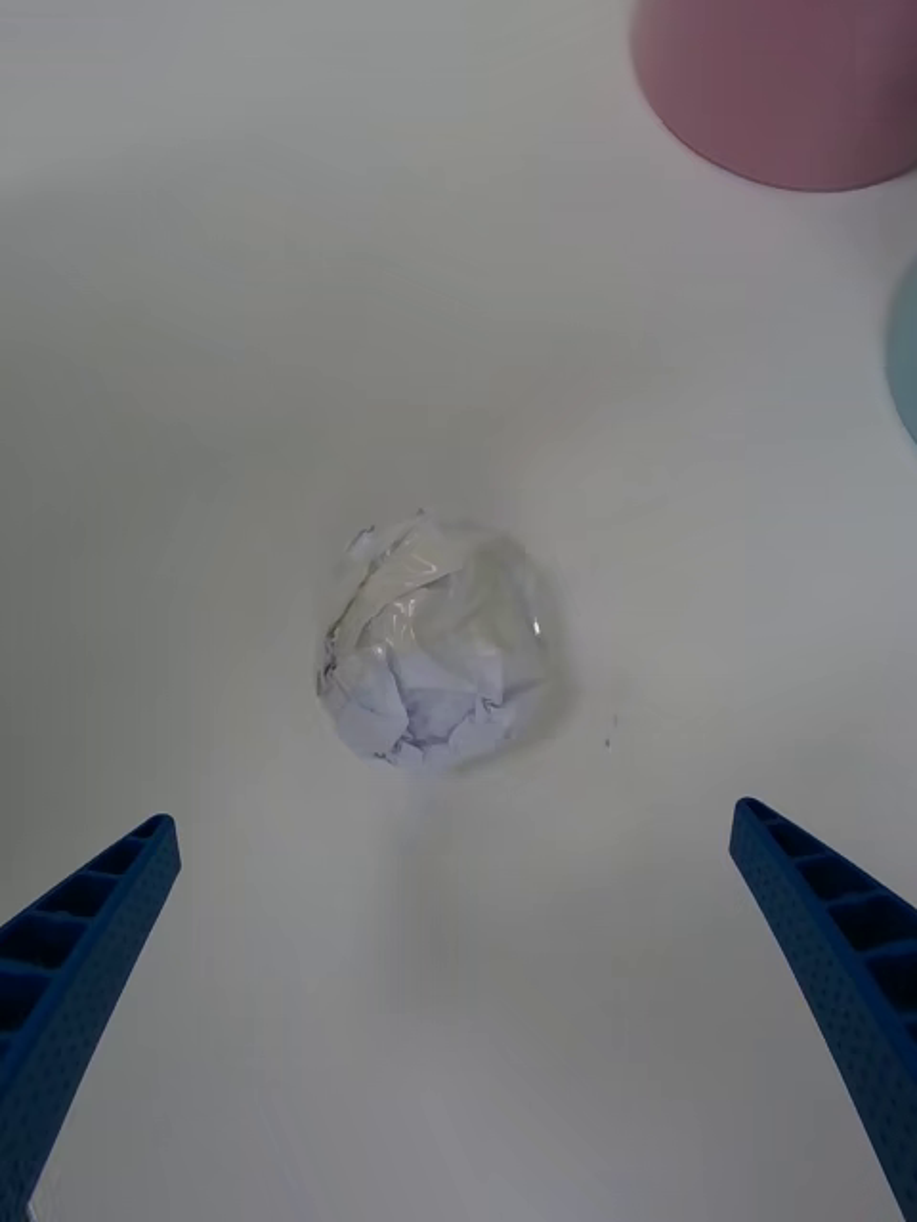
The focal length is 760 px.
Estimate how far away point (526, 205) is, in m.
0.31
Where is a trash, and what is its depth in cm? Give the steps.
Position in the image: (428, 642)
Edge pixels: (406, 766), (473, 525)
Size in pixels = √((473 - 406)² + (766 - 525)²) = 250 px
Actual size ≈ 7.1 cm
Depth = focal length · actual size / size in pixels = 760 · 7.1 / 250 = 21.6 cm
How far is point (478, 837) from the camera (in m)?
0.26
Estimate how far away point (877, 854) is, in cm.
25.4
